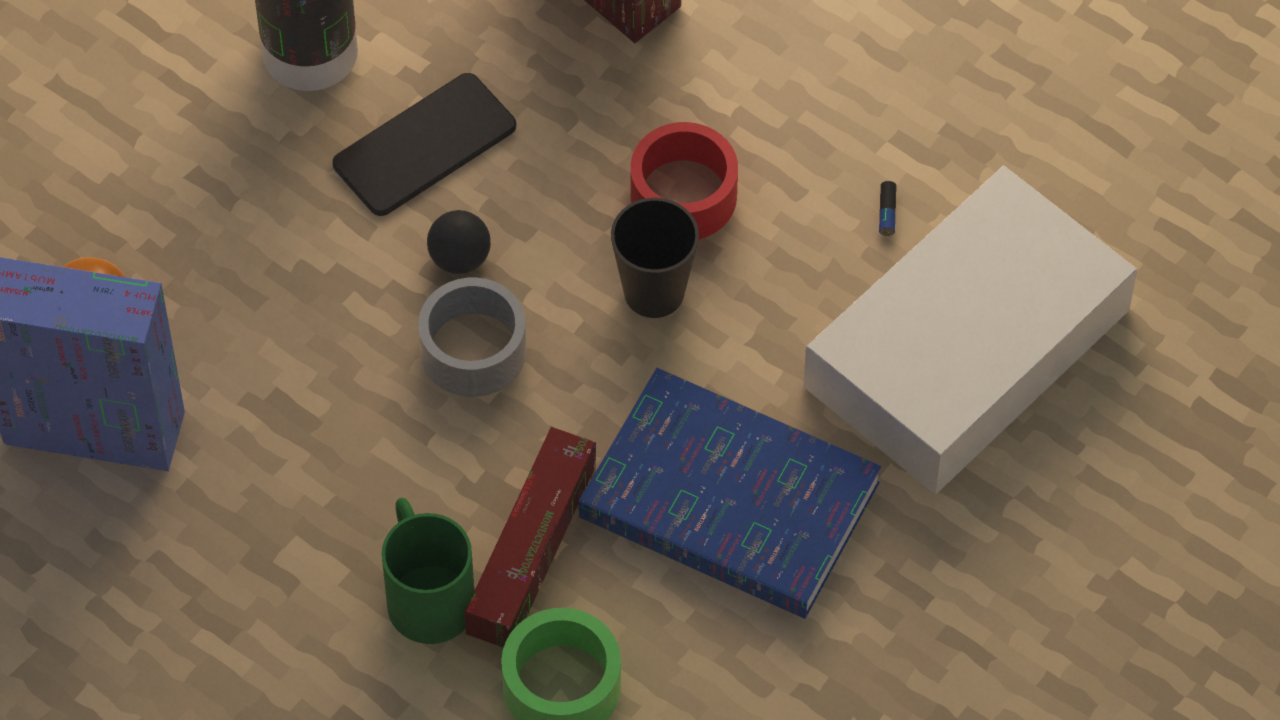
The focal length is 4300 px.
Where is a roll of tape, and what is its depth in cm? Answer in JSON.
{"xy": [561, 634], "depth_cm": 362.3}
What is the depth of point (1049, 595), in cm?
366.7
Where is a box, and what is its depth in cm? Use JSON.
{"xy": [87, 365], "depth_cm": 358.5}
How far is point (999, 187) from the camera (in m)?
3.789
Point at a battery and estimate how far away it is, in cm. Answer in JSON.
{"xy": [887, 208], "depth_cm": 384.5}
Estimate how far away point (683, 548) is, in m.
3.656
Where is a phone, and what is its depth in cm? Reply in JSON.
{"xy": [424, 144], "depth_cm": 388.6}
